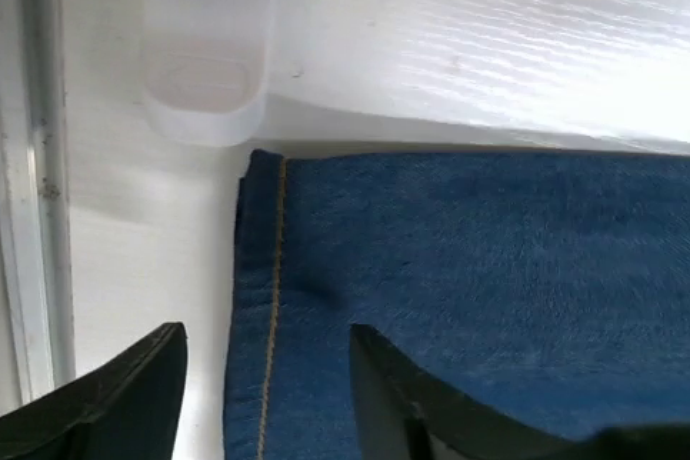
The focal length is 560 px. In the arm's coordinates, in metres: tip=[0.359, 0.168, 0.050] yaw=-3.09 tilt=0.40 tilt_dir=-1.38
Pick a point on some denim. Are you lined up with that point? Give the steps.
Denim: pixel (562, 285)
Spot straight below the gripper: (271, 287)
Offset right in the image ≈ 0.089 m
Offset up in the image ≈ 0.001 m
Image right, in the arm's axes = (cos(yaw), sin(yaw)) = (cos(-3.09), sin(-3.09)) = (-0.999, -0.052)
Image up, in the arm's axes = (-sin(yaw), cos(yaw)) = (0.052, -0.999)
Move = offset right × image right + offset up × image up = 0.089 × (-0.999, -0.052) + 0.001 × (0.052, -0.999) = (-0.089, -0.006) m
Goal = tip + move = (0.359, 0.168) + (-0.089, -0.006) = (0.270, 0.162) m
Distance to move = √((-0.089)² + (-0.006)²) = 0.089 m
Lined up (within 0.02 m)? 0.089 ≥ 0.02, so no
